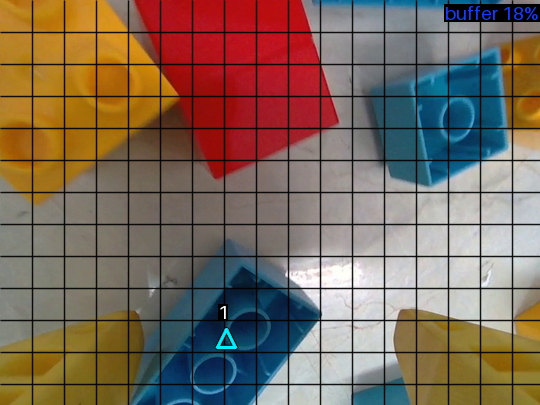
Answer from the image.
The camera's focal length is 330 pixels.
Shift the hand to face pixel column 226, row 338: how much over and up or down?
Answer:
1.2 cm to the left, 0.2 cm down
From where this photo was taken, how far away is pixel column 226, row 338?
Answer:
9.2 cm
